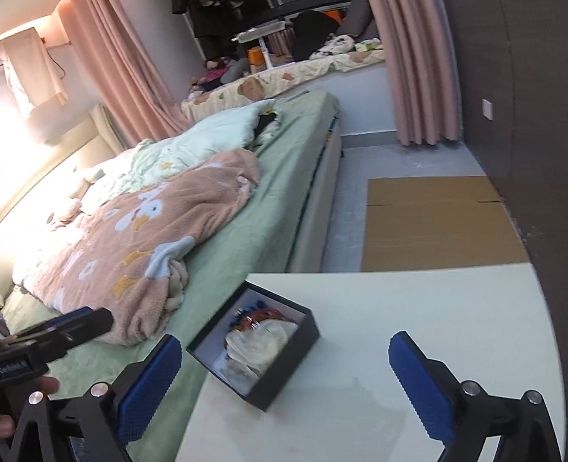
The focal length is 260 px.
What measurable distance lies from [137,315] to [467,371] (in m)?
0.475

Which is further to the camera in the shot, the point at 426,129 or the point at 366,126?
the point at 366,126

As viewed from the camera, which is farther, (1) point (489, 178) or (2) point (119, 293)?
(1) point (489, 178)

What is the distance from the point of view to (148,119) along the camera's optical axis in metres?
1.826

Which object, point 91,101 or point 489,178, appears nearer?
point 489,178

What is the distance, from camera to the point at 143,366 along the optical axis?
0.251 feet

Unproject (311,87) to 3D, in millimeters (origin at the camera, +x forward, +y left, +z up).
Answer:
(1520, -173, 937)

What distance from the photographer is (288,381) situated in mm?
264

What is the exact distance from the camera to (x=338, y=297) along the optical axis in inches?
13.21

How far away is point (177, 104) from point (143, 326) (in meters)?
1.986

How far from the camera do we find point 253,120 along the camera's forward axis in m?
0.899

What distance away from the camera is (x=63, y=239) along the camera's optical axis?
98.0cm

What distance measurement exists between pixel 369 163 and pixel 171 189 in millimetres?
1240

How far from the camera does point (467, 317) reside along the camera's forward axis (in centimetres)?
24.3

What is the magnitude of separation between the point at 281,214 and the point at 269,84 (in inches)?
53.64

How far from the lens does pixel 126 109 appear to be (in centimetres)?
178.8

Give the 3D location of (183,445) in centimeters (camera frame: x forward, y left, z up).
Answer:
(22.1, 12.4, -25.6)

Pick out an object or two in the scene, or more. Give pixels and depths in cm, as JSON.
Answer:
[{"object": "box", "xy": [285, 372], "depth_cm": 25.1}]
